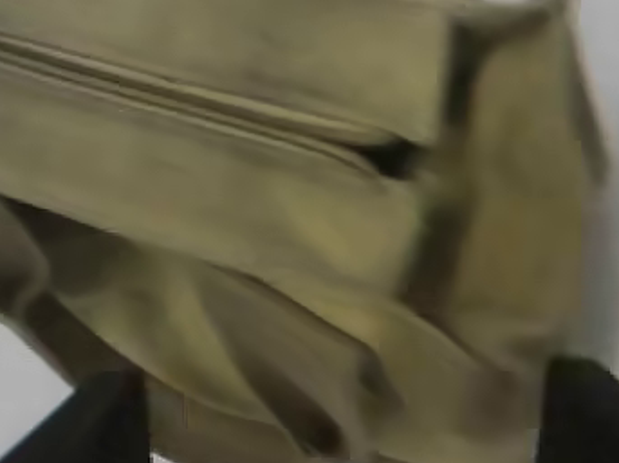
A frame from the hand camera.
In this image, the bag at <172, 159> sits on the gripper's left.
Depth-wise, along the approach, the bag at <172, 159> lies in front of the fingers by 135 millimeters.
